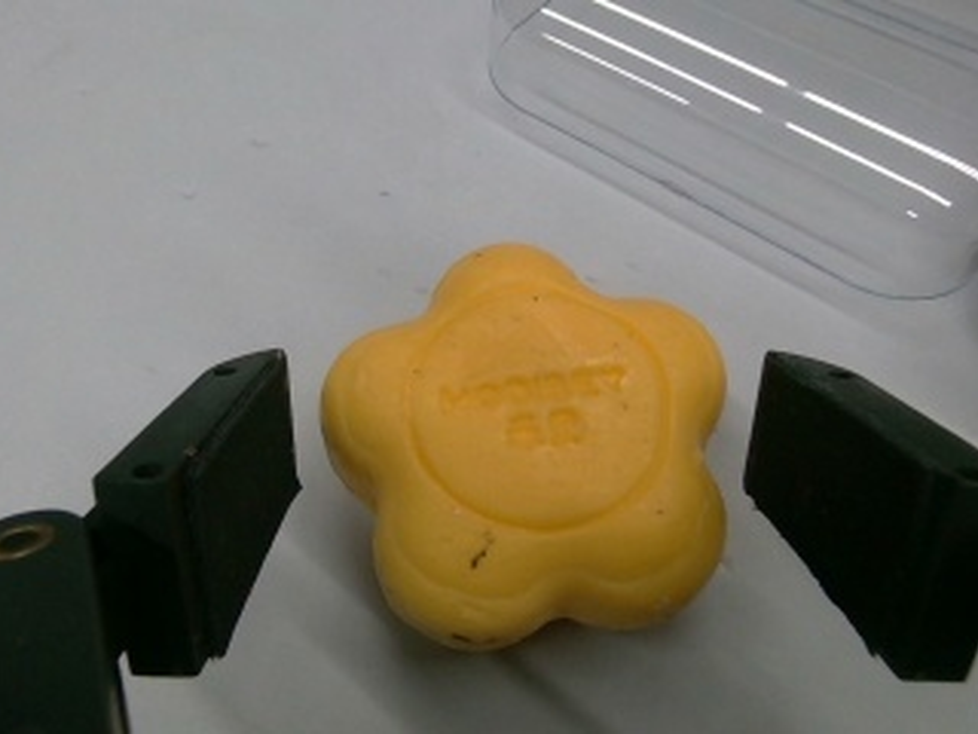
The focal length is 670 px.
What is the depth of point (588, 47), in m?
0.182
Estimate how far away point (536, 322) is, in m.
0.100
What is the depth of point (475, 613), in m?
0.086
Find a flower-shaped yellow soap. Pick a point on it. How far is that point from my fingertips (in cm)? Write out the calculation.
Where the fingertips would meet: pixel (516, 405), depth: about 11.2 cm
Flower-shaped yellow soap: pixel (521, 411), depth: about 9.4 cm
Ahead = object depth - fingertip depth = 9.4 - 11.2 = -1.8 cm
Right of the fingertips: about -0.1 cm
Down from the fingertips: about 0.0 cm
Distance = sqrt(ahead^2 + right^2 + down^2) = sqrt((-1.8)^2 + (-0.1)^2 + 0.0^2) = 1.8 cm
